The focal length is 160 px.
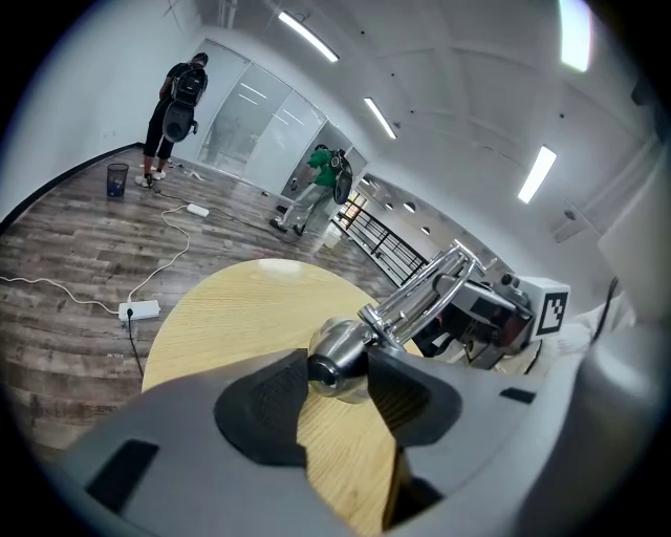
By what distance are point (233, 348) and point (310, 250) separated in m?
2.384

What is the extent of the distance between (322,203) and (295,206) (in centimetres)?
41.4

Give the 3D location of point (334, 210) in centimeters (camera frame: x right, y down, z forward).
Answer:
(-11.6, -208.9, 533.6)

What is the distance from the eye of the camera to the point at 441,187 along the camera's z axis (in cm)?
335.9

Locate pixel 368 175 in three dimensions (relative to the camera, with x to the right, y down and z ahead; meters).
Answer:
(1.062, -3.303, 5.000)

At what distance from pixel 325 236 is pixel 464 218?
3357 millimetres

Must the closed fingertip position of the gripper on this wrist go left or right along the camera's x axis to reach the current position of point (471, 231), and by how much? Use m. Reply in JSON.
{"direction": "right", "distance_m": 3.044}

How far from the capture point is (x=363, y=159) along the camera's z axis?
4548mm

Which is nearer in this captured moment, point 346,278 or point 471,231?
point 346,278

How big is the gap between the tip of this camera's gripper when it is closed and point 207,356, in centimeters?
16.7

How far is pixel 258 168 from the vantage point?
3.216 m

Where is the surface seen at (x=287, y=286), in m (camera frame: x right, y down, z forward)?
(-0.109, 0.038, 0.329)

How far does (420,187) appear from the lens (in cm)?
372.0

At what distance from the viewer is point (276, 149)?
10.283ft

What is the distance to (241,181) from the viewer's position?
10.299ft

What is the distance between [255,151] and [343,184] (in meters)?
2.752

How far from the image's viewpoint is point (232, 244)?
138.0cm

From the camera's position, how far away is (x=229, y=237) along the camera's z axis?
4.684ft

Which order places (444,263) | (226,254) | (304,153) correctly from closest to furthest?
1. (444,263)
2. (226,254)
3. (304,153)

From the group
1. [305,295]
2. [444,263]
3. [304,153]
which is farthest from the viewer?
[304,153]

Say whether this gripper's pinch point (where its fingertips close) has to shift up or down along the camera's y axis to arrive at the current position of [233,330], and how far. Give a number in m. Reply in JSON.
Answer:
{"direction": "down", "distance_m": 0.030}

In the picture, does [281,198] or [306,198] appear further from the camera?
[281,198]

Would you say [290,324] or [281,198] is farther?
[281,198]

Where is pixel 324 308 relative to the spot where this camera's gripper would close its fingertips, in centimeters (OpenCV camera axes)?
(-3.9, 3.6, 23.9)

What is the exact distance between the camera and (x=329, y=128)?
3396mm

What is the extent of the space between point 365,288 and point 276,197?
3.232 meters

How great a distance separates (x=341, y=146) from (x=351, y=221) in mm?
2555
